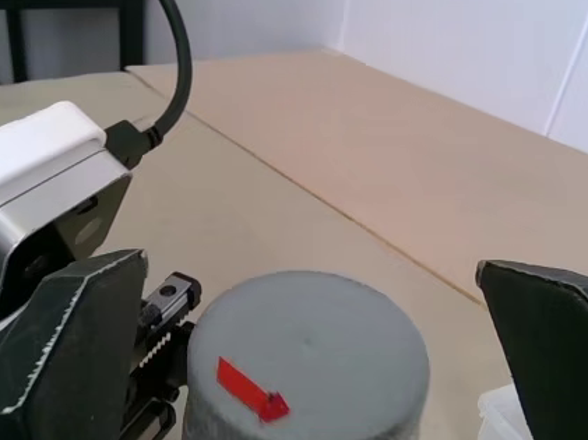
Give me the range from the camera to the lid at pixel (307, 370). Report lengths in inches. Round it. Around 4 in.
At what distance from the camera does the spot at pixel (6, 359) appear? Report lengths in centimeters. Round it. About 6 cm.
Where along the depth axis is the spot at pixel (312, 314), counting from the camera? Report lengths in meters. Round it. The spot at pixel (312, 314) sits about 0.10 m away.
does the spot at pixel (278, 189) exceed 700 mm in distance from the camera No
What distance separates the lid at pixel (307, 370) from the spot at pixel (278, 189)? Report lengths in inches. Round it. It comes to 16 in.
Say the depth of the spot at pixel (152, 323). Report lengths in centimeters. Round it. It's about 16 cm away.
